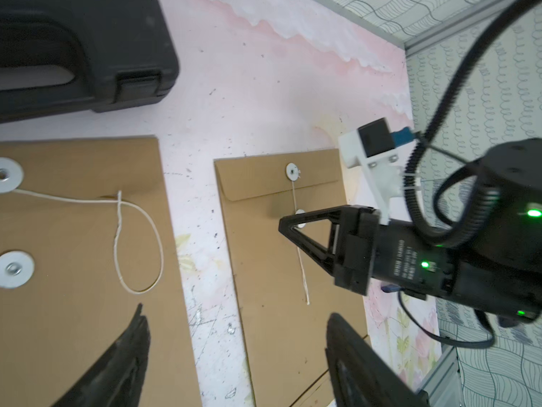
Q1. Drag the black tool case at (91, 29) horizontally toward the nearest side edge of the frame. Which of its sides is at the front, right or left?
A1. left

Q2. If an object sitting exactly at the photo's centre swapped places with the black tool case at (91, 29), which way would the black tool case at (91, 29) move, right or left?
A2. right

